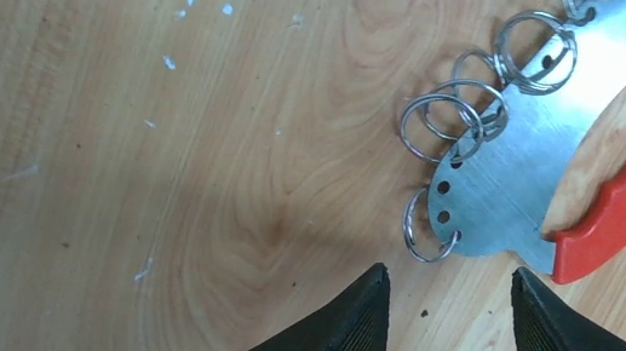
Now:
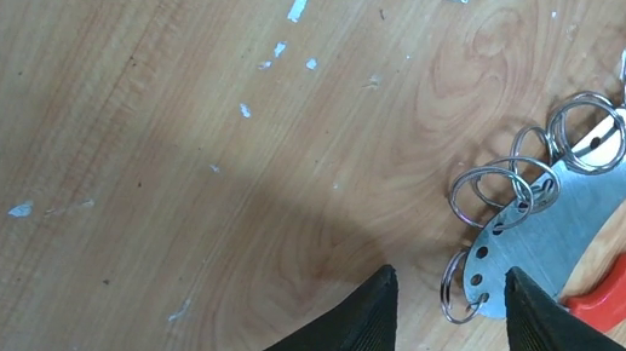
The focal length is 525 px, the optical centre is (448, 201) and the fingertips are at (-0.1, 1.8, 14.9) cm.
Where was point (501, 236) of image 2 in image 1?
[462, 169]
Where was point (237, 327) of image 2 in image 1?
[206, 283]
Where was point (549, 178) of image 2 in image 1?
[500, 104]
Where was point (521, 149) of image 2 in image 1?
[464, 74]
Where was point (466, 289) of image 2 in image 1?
[434, 228]
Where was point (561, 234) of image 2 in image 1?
[528, 163]
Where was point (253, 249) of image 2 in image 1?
[206, 203]
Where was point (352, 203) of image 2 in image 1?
[299, 149]
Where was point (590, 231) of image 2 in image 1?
[561, 158]
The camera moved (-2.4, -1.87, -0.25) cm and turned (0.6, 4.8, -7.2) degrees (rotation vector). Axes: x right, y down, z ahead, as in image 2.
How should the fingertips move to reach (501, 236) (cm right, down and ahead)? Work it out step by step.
In image 1: (462, 169)
Lens distortion: small
With the camera's turn undone = (462, 169) rotated by (-0.6, -4.8, 7.2) degrees = (422, 174)
Parallax in x = 422 - 501 = -79 px
Pixels from centre = 422 - 448 = -26 px
Depth = (focal length * move right - pixels from centre * move ahead) / parallax = (525 * (-2.4) - (-26) * (-0.25)) / (-79) = (-1260 - 6.5) / (-79) = -1266.5 / (-79) = 16.0 cm
Right of the camera = (x - centre x) * depth / focal length = (501 - 448) * 16.0 / 525 = 1.6 cm
Down from the camera = (y - centre y) * depth / focal length = (236 - 201) * 16.0 / 525 = 1.1 cm
Offset = (right, down, depth) - fingertips = (1.6, 1.1, 16.0) - (-0.1, 1.8, 14.9) = (1.7, -0.7, 1.1) cm
Between the fingers? maybe
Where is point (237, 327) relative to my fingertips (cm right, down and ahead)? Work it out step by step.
In image 1: (206, 283)
Lens distortion: small
With the camera's turn undone = (206, 283) rotated by (-0.6, -4.8, 7.2) degrees = (141, 257)
Parallax in x = 141 - 237 = -96 px
Pixels from centre = 141 - 448 = -307 px
Depth = (focal length * move right - pixels from centre * move ahead) / parallax = (525 * (-2.4) - (-307) * (-0.25)) / (-96) = (-1260 - 76.75) / (-96) = -1336.75 / (-96) = 13.9 cm
Right of the camera = (x - centre x) * depth / focal length = (237 - 448) * 13.9 / 525 = -5.6 cm
Down from the camera = (y - centre y) * depth / focal length = (327 - 201) * 13.9 / 525 = 3.3 cm
Offset = (right, down, depth) - fingertips = (-5.6, 3.3, 13.9) - (-0.1, 1.8, 14.9) = (-5.5, 1.5, -1.0) cm
Between the fingers? no
